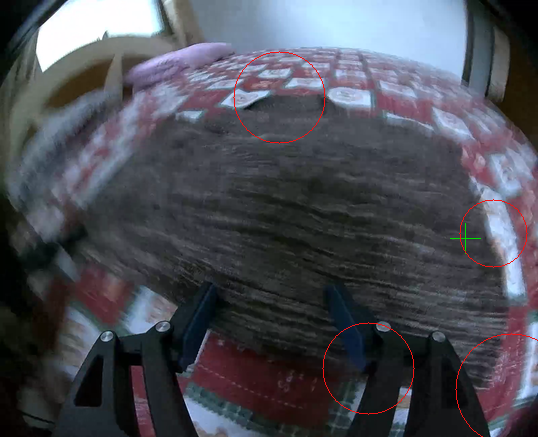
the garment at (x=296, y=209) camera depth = 15cm
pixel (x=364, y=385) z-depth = 8cm
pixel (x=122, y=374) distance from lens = 5cm
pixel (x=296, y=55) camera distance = 61cm
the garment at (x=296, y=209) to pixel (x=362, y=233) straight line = 5cm
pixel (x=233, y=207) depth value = 16cm
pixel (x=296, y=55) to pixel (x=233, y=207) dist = 85cm
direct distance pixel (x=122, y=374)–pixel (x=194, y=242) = 11cm
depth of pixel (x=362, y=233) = 13cm
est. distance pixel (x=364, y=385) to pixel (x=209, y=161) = 22cm
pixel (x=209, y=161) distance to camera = 19cm
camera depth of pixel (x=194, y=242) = 15cm
